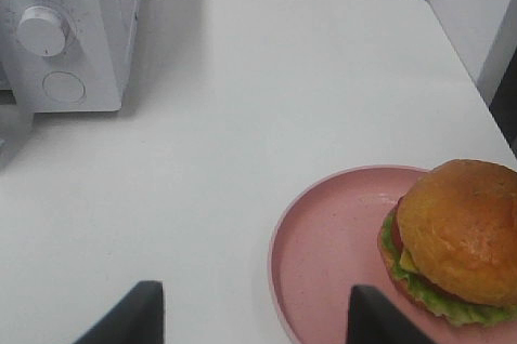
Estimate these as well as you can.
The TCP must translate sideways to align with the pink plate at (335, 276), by 60 millimetres to the right.
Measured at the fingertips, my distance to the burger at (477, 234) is 249 millimetres.
